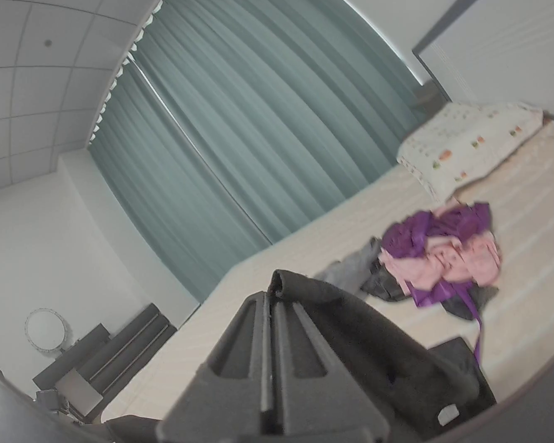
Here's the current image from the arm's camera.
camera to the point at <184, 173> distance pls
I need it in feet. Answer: about 6.5 feet
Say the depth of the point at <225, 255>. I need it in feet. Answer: about 7.5 feet
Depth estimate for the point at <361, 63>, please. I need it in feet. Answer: about 3.9 feet
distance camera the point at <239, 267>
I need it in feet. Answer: about 5.7 feet
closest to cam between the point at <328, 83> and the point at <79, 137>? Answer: the point at <328, 83>
